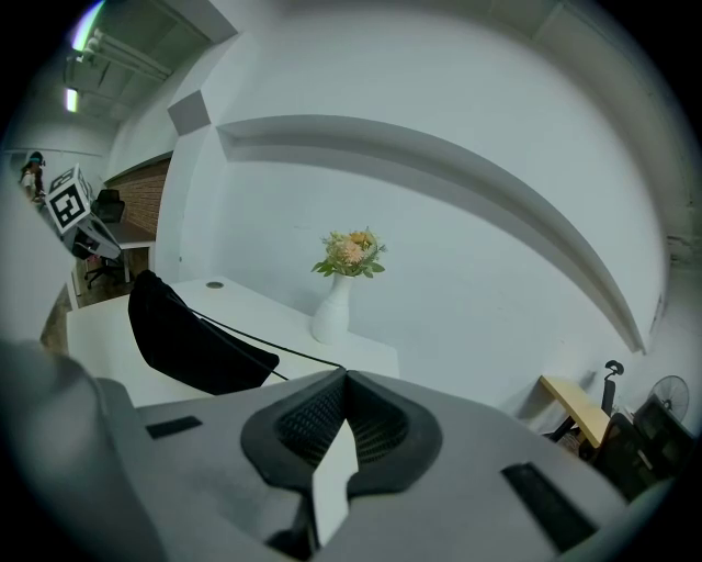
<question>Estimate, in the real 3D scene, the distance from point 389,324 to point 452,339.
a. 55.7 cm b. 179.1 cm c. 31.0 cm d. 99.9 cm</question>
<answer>c</answer>
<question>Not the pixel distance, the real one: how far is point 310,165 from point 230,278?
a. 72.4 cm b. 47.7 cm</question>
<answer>a</answer>
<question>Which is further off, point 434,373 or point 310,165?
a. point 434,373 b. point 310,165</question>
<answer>a</answer>
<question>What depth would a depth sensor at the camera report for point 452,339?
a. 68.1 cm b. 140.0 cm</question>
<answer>a</answer>
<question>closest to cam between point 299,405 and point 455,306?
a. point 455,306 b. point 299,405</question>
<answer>b</answer>
